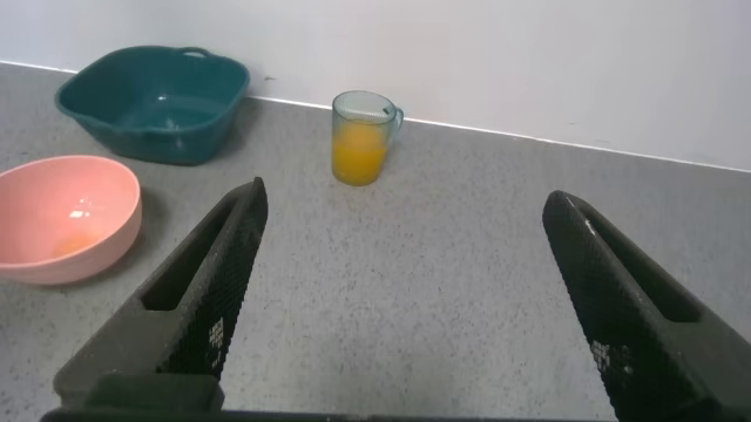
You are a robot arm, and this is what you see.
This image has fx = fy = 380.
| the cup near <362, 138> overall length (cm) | 12.8 |
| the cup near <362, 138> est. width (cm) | 7.9 |
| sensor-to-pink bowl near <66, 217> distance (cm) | 41.2 |
